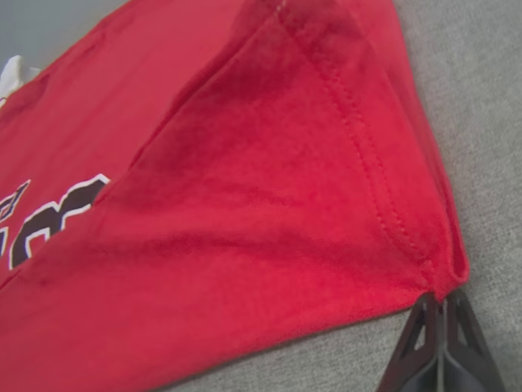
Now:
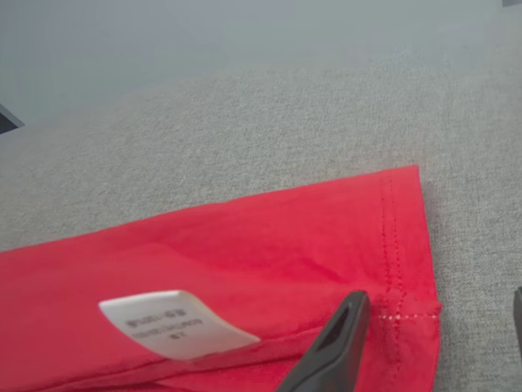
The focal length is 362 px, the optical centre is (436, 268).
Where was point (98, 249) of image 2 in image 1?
[93, 70]
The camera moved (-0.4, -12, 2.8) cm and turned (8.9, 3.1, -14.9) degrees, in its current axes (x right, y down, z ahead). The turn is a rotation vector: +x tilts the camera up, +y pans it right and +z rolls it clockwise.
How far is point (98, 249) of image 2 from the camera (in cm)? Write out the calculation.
Same point in image 1: (93, 70)
Lens distortion: too large to triangulate
Estimated depth ≈ 17.8 cm
